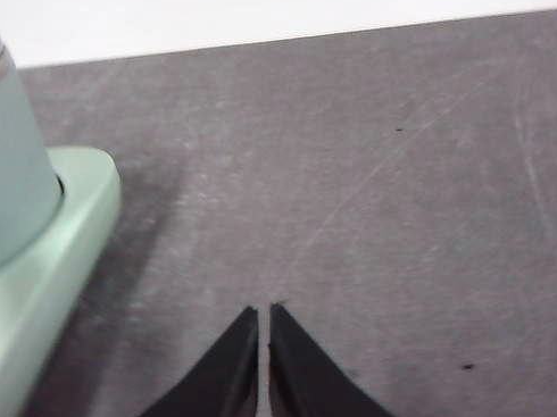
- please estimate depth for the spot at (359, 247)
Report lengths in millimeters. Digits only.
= 324
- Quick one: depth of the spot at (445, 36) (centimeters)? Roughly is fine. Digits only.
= 63
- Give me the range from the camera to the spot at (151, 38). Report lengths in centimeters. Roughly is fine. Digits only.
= 70
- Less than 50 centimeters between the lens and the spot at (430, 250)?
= yep
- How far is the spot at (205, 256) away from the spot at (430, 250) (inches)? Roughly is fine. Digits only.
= 6
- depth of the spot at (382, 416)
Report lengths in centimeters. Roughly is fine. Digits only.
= 8
